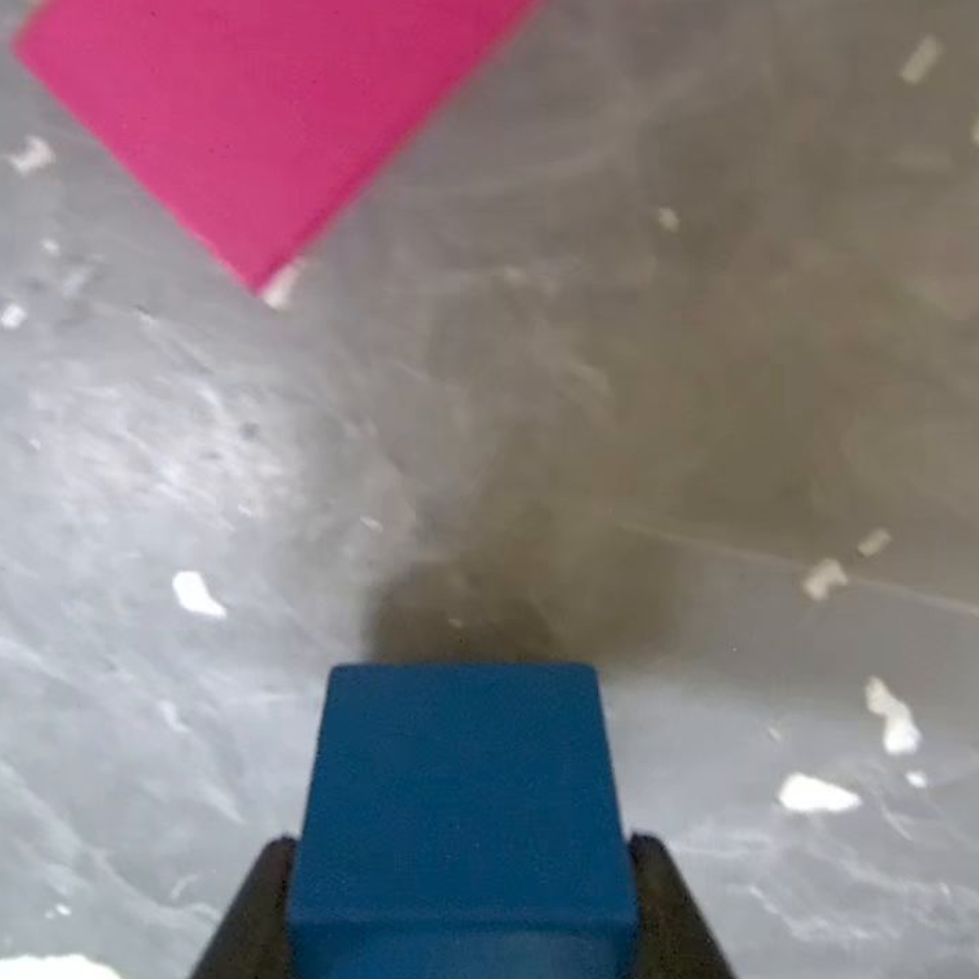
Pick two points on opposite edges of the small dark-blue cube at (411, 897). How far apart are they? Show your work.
True span: about 3.0 cm
Endpoints: (288, 897), (634, 897)
Span in pixels = 634 - 288 = 346 px
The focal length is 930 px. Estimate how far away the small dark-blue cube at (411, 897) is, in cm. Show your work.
Distance = focal length * true span / span in pixels = 930 * 3.0 / 346 = 8.1 cm
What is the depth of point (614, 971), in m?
0.08
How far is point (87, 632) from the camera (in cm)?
11.3
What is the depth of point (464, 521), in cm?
10.6
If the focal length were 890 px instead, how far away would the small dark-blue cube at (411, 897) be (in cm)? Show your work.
Distance = focal length * true span / span in pixels = 890 * 3.0 / 346 = 7.7 cm
